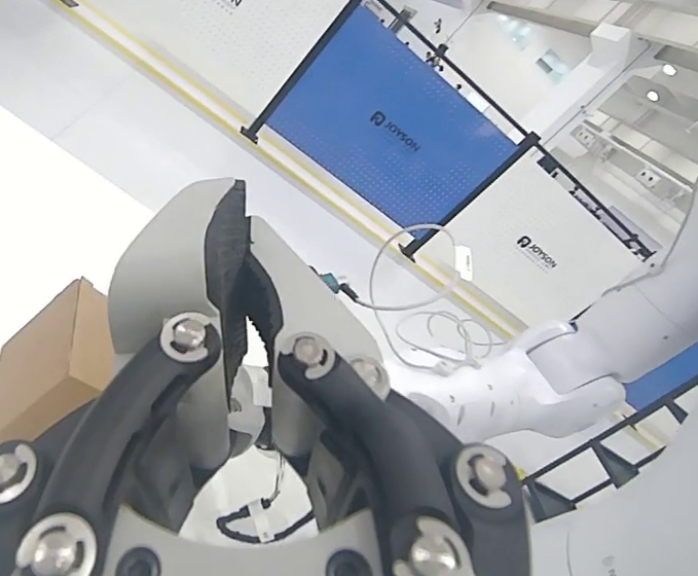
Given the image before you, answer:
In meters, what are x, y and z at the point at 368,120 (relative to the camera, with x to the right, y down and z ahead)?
(0.137, -1.097, 3.231)

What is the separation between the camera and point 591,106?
5603mm

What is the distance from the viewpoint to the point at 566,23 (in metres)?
5.859

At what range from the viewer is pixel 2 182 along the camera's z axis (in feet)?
1.671

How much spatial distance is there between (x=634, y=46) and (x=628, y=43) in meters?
0.110

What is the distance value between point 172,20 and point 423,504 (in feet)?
10.594

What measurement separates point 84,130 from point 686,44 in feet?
19.186

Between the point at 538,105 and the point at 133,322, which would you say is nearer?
the point at 133,322

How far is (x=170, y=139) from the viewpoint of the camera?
7.547ft

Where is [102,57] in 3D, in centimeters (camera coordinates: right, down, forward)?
(-131.7, -124.6, 234.6)

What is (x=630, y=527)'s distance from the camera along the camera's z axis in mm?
466

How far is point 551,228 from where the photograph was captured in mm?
3805

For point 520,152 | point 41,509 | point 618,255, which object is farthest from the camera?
point 618,255

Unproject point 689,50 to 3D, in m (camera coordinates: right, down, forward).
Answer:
(3.553, -2.465, 5.428)

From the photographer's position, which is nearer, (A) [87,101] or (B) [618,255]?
(A) [87,101]

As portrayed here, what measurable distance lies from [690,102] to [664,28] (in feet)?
2.785

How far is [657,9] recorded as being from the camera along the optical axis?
5498 millimetres

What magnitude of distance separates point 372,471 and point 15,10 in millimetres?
2866

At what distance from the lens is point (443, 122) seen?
10.811 ft

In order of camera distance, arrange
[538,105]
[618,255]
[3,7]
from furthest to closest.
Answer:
[538,105]
[618,255]
[3,7]

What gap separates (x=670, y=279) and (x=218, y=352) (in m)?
0.561

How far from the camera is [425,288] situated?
3708 mm

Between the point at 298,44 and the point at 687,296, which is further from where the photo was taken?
the point at 298,44
